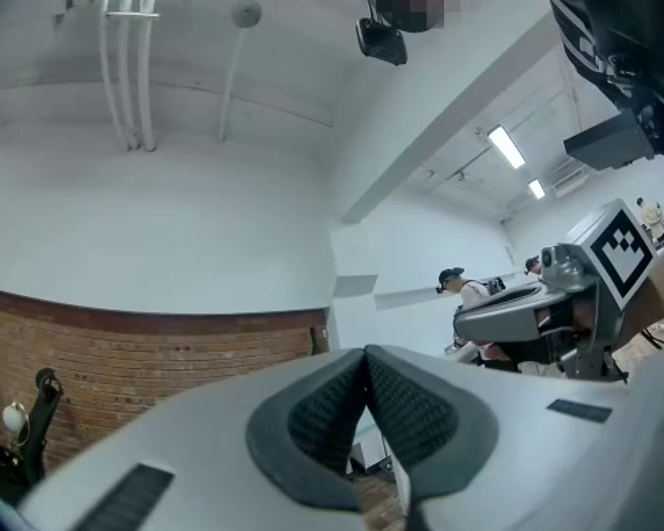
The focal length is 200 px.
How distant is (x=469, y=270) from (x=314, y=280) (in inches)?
104.74

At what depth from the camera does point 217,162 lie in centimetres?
166.6

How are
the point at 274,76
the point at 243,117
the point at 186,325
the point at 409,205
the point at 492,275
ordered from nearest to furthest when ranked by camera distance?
1. the point at 186,325
2. the point at 274,76
3. the point at 243,117
4. the point at 409,205
5. the point at 492,275

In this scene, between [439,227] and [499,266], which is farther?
[499,266]

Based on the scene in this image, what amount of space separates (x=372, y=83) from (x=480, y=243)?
374.4 cm

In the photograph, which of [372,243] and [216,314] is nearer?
[216,314]

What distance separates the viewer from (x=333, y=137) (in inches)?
74.59

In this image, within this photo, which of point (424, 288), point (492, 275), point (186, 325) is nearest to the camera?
point (186, 325)

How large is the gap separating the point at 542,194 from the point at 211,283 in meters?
6.23

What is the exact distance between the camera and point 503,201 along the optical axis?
3770 mm

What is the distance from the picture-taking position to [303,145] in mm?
2085

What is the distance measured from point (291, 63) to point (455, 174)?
2.88 m

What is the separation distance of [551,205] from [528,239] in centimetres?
110.3

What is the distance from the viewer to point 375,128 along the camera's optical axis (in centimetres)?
131.1

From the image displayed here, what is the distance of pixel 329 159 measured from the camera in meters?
1.98

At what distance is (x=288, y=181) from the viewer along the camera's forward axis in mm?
1956

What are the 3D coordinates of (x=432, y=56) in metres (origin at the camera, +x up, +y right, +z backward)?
(1.268, 0.570, -0.766)

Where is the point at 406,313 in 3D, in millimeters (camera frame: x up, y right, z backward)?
(-557, 833, -2220)

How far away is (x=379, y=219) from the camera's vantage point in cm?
235.9

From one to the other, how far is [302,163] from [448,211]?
9.363 ft

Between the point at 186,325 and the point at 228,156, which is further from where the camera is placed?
the point at 228,156

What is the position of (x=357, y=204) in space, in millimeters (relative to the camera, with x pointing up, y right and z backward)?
(499, 204, -1607)

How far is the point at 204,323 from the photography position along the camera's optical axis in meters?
1.35
